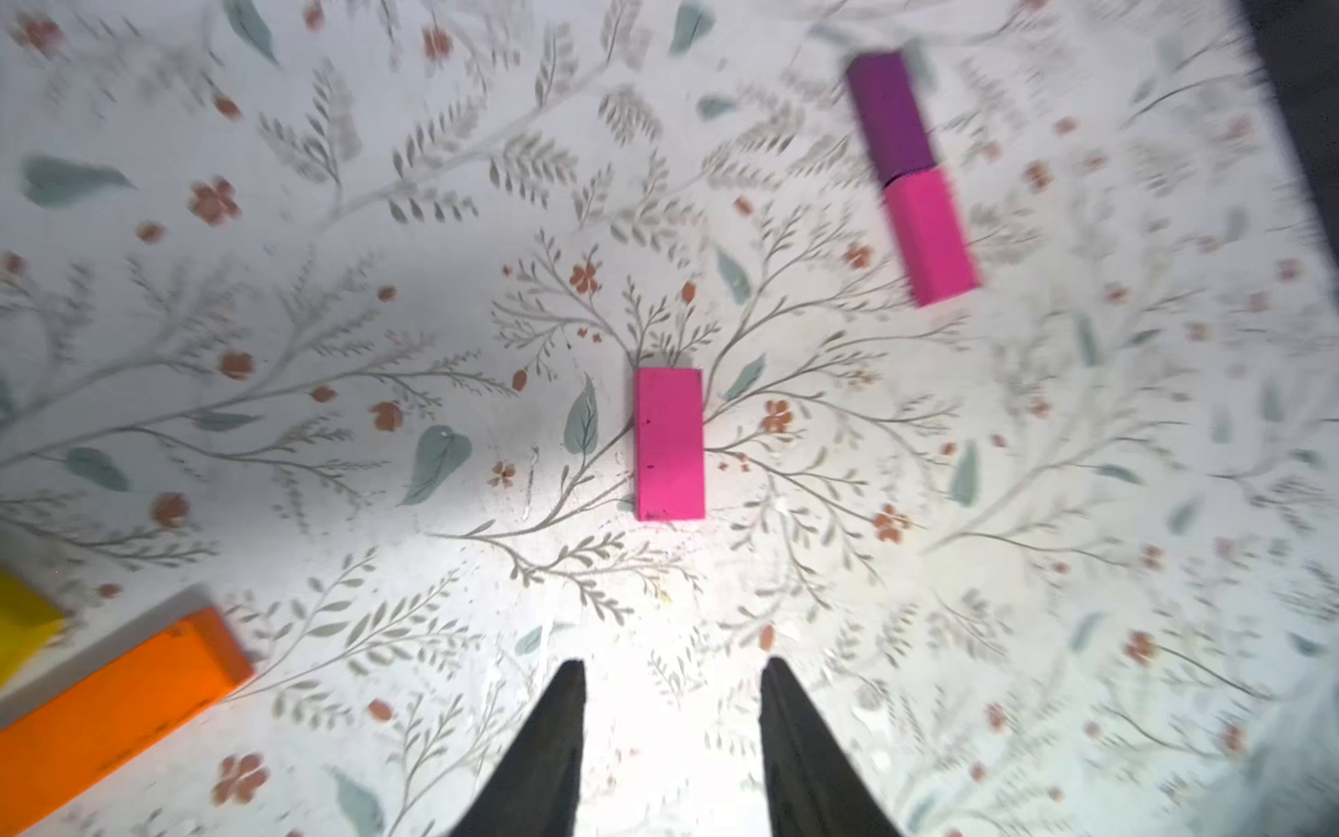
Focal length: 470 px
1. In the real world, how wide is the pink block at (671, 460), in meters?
around 0.028 meters
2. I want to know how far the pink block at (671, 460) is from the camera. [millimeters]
around 194 millimeters
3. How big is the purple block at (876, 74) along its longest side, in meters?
around 0.059 meters
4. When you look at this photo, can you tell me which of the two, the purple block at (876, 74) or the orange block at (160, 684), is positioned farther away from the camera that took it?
the purple block
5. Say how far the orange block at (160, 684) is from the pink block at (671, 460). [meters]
around 0.184 meters
